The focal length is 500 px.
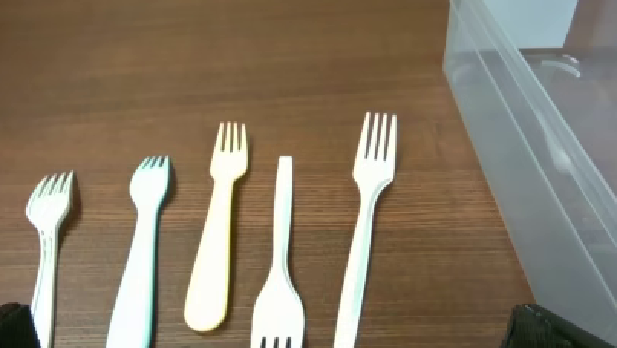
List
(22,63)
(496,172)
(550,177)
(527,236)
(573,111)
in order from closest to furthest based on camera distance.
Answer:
(550,177) < (527,236) < (496,172) < (573,111) < (22,63)

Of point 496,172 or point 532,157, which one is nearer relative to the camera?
point 532,157

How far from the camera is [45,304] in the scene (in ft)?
0.893

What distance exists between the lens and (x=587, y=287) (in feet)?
0.692

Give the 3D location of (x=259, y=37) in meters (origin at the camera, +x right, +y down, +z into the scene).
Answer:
(-0.049, -0.136, 0.487)

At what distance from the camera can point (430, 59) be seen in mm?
445

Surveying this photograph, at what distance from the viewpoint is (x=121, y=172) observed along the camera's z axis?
1.151 feet

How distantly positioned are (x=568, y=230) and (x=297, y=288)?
13.6cm

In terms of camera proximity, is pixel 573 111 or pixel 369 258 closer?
pixel 369 258

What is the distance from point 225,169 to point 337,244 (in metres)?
0.098

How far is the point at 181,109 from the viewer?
40.3 cm

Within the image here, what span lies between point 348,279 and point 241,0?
1.263 ft

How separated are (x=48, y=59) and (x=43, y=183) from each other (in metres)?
0.195

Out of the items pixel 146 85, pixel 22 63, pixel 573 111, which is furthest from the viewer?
pixel 22 63

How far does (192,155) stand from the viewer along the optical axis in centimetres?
36.1

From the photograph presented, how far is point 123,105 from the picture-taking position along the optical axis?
41.2 centimetres

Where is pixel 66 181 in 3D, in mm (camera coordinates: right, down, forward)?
(-172, 6, 341)

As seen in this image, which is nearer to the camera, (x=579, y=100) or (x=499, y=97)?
(x=499, y=97)

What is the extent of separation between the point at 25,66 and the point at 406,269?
0.412m

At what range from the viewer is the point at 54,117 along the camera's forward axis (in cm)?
40.3

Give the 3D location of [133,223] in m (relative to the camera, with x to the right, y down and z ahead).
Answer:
(-0.113, 0.032, 0.315)

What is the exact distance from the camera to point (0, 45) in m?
0.501

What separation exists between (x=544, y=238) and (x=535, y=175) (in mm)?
31
